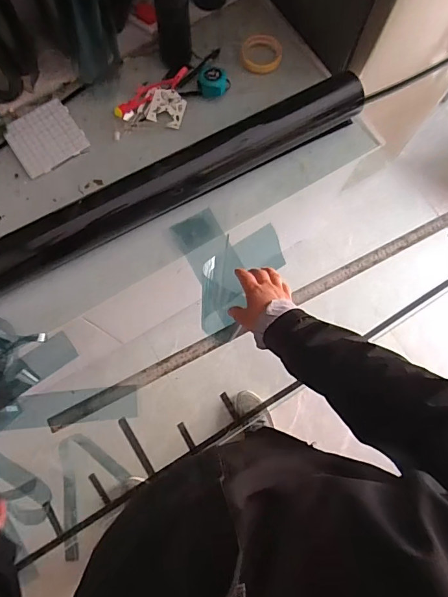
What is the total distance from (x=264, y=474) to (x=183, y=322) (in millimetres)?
1151

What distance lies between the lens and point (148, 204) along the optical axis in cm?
84.8

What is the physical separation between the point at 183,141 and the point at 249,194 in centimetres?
20.3

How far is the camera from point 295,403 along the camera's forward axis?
1460mm

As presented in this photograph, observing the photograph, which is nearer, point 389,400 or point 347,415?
point 389,400

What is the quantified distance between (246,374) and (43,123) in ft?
3.36

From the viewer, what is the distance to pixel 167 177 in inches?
32.90

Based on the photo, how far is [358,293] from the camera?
5.390 ft

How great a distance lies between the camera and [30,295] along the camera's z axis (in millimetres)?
832

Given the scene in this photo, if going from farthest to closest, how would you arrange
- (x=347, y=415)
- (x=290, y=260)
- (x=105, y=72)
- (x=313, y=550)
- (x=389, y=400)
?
(x=290, y=260) → (x=105, y=72) → (x=347, y=415) → (x=389, y=400) → (x=313, y=550)

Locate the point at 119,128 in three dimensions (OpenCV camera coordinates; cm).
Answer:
(-23.3, -38.1, 88.0)

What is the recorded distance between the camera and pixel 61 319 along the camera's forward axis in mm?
852

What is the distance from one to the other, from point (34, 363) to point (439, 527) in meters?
0.73

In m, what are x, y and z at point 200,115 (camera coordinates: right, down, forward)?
(-0.053, -0.416, 0.902)

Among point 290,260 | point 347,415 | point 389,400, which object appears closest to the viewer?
point 389,400

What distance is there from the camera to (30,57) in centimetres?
87.3

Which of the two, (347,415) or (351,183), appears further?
(351,183)

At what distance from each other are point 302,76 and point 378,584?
104.2cm

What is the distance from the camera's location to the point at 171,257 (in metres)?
0.86

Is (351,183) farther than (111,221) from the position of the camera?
Yes

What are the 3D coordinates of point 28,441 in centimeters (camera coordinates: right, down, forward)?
(-69.6, 50.9, 142.5)

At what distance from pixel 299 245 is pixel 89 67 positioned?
3.106 feet

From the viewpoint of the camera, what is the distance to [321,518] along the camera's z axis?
26.1 centimetres
